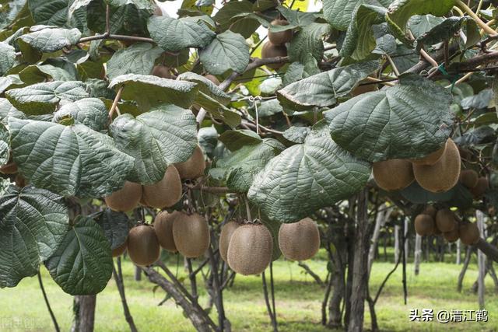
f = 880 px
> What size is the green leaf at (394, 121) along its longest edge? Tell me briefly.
Best guess, 131 mm.
